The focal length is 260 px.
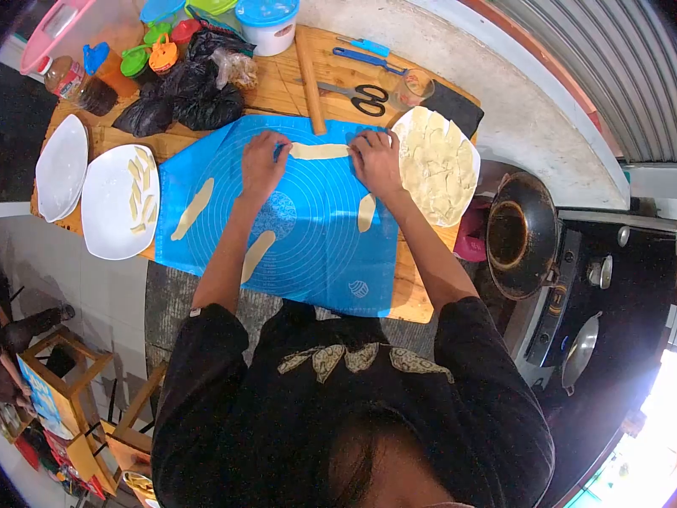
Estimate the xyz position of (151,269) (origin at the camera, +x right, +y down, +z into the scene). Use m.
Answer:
(-1.009, 0.082, 1.133)

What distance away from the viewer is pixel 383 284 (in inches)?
21.00

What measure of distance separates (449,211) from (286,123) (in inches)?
14.97

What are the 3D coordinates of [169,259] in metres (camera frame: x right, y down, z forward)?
(-0.332, 0.010, 0.434)

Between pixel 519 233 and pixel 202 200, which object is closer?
pixel 202 200

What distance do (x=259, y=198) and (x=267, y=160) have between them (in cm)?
6.6

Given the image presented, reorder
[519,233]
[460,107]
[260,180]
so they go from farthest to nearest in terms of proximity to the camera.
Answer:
[519,233] > [460,107] > [260,180]

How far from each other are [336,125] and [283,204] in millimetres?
187

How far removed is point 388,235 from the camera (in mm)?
520

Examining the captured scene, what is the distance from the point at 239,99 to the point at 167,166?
19.0 cm

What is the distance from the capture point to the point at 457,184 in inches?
20.56

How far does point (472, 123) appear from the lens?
0.51m

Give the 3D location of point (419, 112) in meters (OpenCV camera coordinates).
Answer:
(0.170, -0.299, 0.474)

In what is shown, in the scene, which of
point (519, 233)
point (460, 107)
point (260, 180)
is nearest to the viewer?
point (260, 180)

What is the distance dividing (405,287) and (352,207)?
206 millimetres

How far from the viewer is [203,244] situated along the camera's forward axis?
44.5cm

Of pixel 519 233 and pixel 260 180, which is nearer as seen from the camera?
pixel 260 180

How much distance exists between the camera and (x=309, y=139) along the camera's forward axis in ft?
1.50

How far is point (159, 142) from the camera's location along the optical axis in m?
0.39

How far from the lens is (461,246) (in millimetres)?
1037

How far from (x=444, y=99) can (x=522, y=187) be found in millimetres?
642

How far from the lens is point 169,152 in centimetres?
40.0
